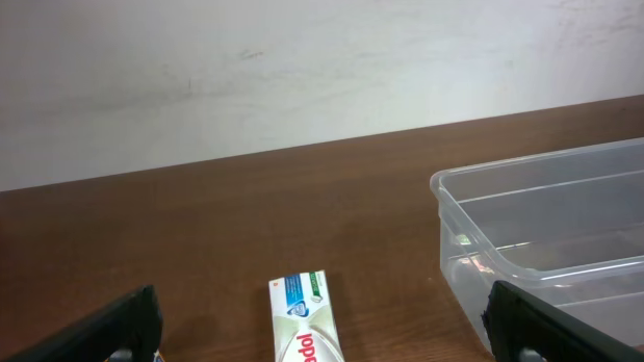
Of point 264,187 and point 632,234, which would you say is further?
point 264,187

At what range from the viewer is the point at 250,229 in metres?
0.418

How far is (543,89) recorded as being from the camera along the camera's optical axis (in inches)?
24.54

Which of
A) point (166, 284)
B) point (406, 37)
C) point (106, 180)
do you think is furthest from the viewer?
point (106, 180)

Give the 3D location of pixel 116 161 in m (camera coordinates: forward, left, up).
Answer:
(0.592, 0.360, 0.034)

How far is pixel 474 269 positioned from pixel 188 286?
0.271 m

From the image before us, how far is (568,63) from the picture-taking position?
0.606m

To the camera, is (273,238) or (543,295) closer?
(543,295)

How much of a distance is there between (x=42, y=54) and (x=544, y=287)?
668mm

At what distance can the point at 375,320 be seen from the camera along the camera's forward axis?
28.5 centimetres

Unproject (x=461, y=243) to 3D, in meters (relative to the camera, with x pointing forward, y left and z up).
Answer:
(0.235, -0.098, -0.044)

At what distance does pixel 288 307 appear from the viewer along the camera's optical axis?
27.2 centimetres

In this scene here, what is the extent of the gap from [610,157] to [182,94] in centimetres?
56.1

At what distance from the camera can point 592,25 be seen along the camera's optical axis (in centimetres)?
57.7

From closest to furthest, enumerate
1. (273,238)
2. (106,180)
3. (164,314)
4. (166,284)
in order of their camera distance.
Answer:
(164,314) → (166,284) → (273,238) → (106,180)

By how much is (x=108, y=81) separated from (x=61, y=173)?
19.6 cm

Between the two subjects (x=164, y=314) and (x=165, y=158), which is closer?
(x=164, y=314)

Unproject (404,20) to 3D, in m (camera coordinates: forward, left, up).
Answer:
(0.538, -0.132, 0.258)

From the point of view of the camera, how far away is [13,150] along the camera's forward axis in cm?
56.0

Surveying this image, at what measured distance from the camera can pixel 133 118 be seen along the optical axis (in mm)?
559

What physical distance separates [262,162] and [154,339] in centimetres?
49.3

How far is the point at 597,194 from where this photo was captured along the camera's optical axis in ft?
1.035

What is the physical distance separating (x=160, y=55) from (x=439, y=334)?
52.9 cm
